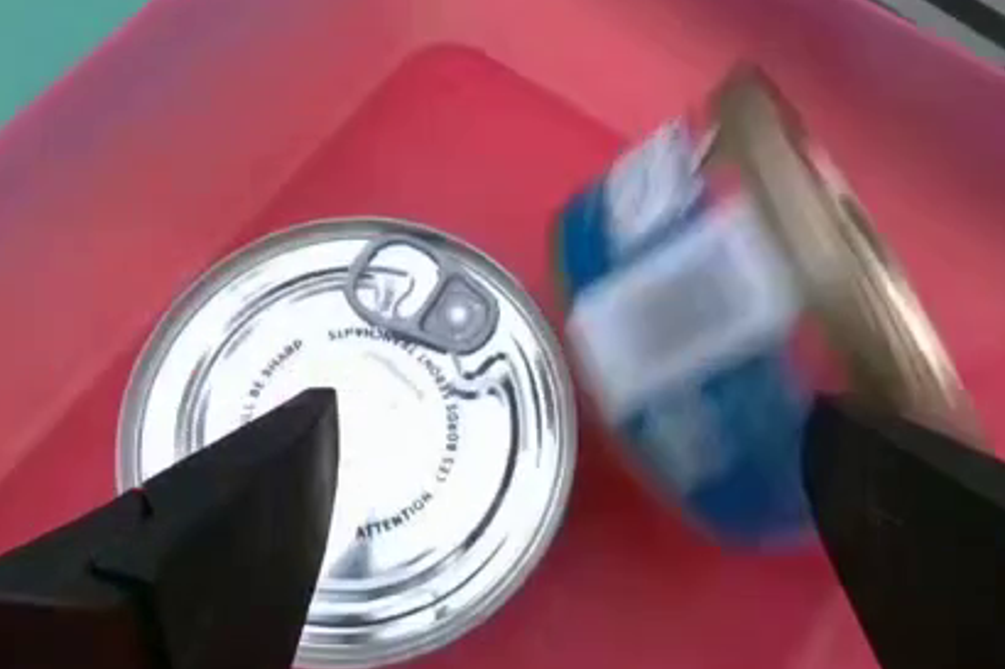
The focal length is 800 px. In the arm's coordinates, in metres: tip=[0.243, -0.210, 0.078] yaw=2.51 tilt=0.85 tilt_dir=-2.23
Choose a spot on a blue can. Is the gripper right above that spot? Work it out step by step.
Blue can: at (731, 319)
Going straight down, the gripper lands at: (542, 490)
Offset right in the picture ≈ 0.025 m
Offset up in the picture ≈ 0.016 m
Picture right, in the arm's axes = (cos(yaw), sin(yaw)) = (cos(2.51), sin(2.51)) = (-0.807, 0.590)
Picture up, in the arm's axes = (-sin(yaw), cos(yaw)) = (-0.590, -0.807)
Move = offset right * picture right + offset up * picture up = 0.025 * (-0.807, 0.590) + 0.016 * (-0.590, -0.807) = (-0.030, 0.002) m
New position = tip + move = (0.243, -0.210) + (-0.030, 0.002) = (0.213, -0.208) m
Distance to move = sqrt((-0.030)^2 + 0.002^2) = 0.030 m
Lined up (within 0.02 m)? 0.030 >= 0.02, so no
